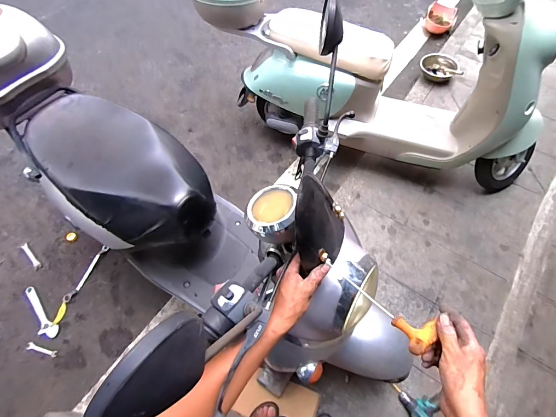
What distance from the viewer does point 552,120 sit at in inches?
73.22

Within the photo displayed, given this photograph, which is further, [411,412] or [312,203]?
[411,412]

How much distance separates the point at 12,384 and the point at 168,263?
2.765 ft

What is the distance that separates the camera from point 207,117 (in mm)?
2077

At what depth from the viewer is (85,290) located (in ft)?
5.107

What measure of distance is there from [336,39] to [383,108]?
3.880 feet

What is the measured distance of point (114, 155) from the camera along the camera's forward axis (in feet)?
3.175

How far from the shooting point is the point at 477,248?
1555 mm

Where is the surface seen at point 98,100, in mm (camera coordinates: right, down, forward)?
(-535, -325, 1004)

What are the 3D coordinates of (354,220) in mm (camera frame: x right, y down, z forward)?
(413, 62, 1681)

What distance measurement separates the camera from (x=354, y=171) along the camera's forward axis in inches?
72.82

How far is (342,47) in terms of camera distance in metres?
1.358

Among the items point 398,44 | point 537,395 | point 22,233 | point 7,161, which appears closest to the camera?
point 537,395

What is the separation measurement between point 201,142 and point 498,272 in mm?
1775

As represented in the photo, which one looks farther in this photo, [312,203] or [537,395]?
[537,395]

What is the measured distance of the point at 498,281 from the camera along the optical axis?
57.35 inches

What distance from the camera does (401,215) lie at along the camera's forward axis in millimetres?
1683

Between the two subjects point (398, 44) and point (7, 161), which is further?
point (398, 44)

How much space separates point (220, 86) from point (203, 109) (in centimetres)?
22.7

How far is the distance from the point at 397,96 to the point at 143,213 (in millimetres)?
1846

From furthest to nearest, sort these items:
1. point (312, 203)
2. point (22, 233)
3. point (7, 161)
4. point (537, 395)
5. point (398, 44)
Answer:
point (398, 44), point (7, 161), point (22, 233), point (537, 395), point (312, 203)

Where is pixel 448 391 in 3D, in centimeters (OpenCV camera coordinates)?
(22.4, 23.9, 40.2)

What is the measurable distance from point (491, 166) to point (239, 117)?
57.55 inches
